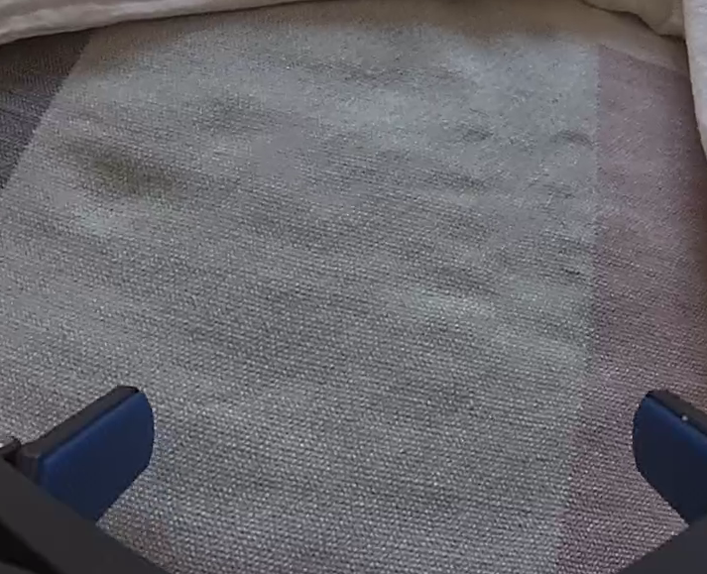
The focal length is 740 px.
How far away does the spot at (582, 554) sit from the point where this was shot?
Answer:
0.175 metres
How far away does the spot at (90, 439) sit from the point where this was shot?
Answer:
0.118 metres
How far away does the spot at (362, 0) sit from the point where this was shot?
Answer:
0.249 metres
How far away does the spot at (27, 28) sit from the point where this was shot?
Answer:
0.210 metres
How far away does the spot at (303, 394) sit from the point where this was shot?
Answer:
0.186 metres
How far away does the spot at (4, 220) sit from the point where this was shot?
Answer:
0.192 metres
